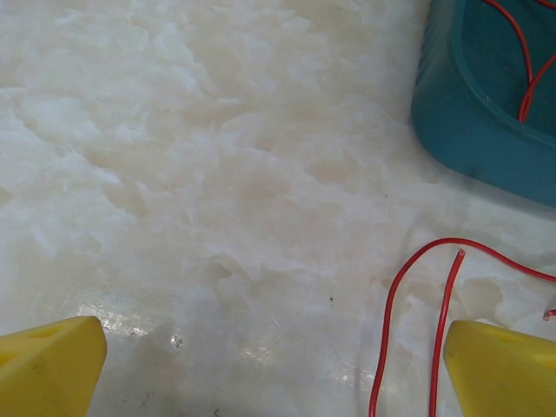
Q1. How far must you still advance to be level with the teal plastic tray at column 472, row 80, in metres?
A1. That'd be 0.107 metres.

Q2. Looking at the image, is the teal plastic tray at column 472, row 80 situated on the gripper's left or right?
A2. The teal plastic tray at column 472, row 80? right.

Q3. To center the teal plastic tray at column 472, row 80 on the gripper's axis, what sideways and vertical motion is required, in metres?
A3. You'd move 0.095 metres right and 0.057 metres up.

